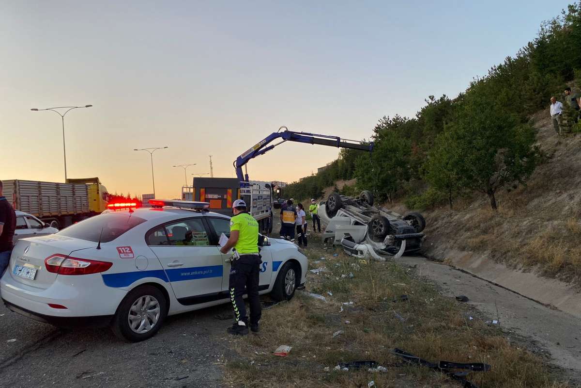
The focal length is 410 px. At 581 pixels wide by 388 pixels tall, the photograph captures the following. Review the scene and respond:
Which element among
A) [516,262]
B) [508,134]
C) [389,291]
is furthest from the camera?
[508,134]

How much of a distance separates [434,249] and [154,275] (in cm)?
1208

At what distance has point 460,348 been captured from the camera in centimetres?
473

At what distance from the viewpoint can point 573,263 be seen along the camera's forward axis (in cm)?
838

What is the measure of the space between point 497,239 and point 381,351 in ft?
28.3

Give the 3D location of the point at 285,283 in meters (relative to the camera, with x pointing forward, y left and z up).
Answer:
(6.74, 0.08, -1.46)

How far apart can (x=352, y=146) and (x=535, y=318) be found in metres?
12.2

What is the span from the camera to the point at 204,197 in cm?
1644

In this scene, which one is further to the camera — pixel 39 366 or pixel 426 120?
pixel 426 120

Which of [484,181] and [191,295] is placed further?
[484,181]

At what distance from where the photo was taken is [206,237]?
564 cm

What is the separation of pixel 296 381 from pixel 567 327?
4.96m

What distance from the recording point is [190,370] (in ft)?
13.1

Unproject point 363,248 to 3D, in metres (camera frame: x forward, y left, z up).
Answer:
(12.90, -2.28, -1.69)

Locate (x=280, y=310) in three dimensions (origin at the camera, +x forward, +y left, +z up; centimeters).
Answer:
(609, 15, -172)

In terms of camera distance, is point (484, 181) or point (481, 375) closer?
point (481, 375)

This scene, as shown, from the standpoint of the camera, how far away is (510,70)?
2559 centimetres

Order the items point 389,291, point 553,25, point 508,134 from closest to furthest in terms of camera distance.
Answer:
point 389,291 < point 508,134 < point 553,25

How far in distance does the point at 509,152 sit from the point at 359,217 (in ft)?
18.0

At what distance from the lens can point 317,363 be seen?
4.35 m

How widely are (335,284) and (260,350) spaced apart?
11.8ft

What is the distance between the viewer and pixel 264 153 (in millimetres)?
19422

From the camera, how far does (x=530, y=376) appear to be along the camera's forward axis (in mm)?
3953
